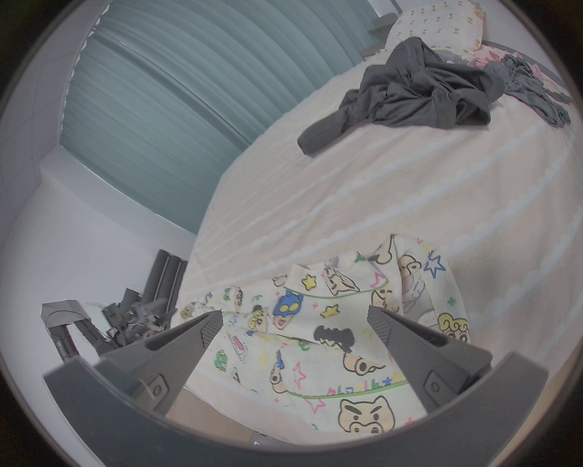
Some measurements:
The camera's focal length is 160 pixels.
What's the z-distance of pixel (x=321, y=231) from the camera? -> Roughly 257 mm.
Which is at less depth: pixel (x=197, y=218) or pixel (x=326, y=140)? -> Pixel (x=326, y=140) is nearer the lens.
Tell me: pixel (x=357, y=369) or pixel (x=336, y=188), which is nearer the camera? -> Looks like pixel (x=357, y=369).
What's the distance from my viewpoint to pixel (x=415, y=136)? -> 202 mm or so.
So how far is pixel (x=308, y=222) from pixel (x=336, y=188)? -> They're about 82 mm apart.
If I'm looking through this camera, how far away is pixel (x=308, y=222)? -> It's 288 mm away.
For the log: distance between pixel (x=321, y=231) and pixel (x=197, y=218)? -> ~2274 mm
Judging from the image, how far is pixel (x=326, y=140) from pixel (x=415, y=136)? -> Close to 204 mm.
